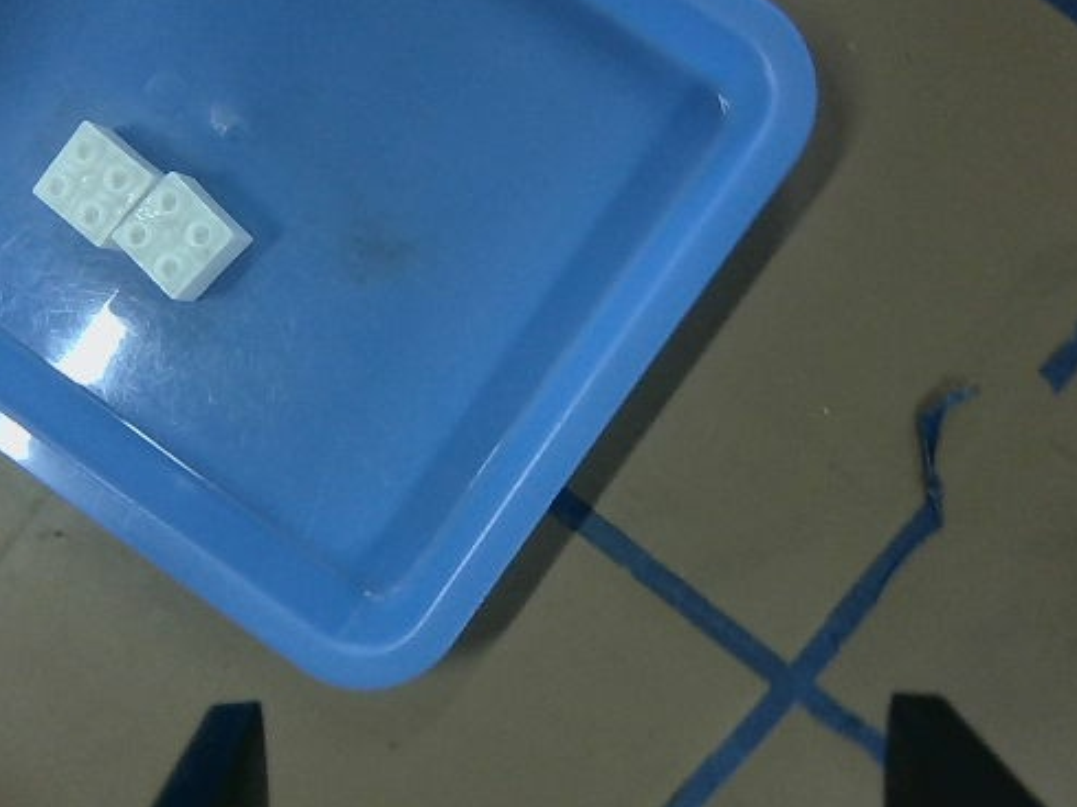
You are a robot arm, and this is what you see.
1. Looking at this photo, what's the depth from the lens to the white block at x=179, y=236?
35.3 cm
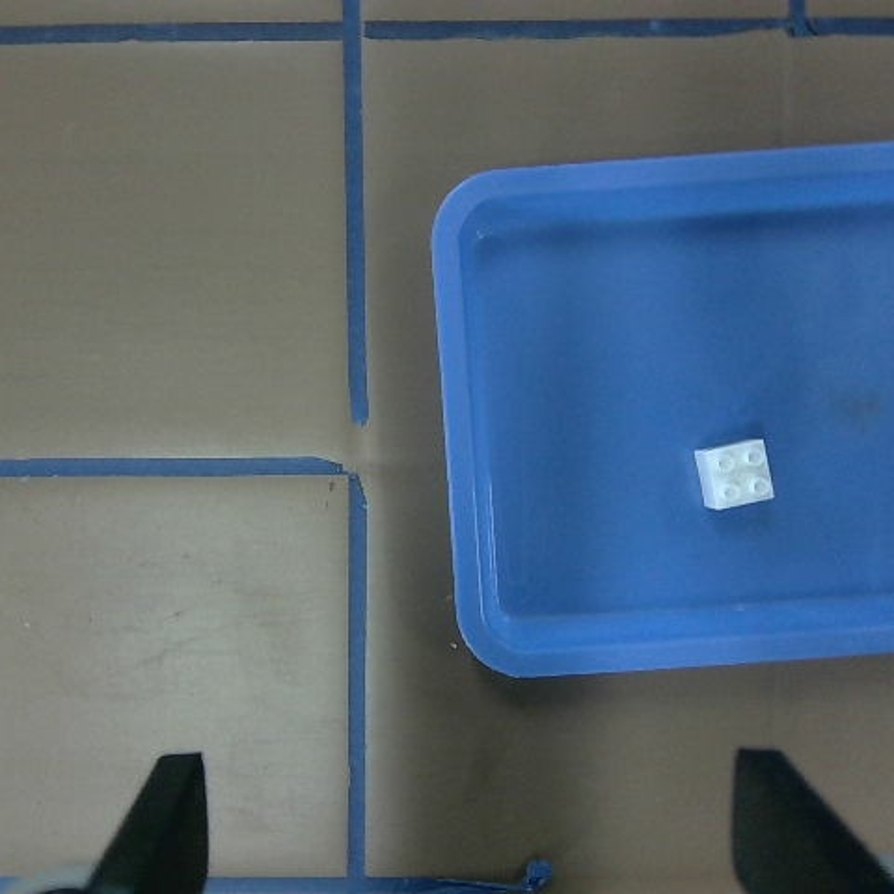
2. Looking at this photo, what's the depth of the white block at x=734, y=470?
46.3 cm
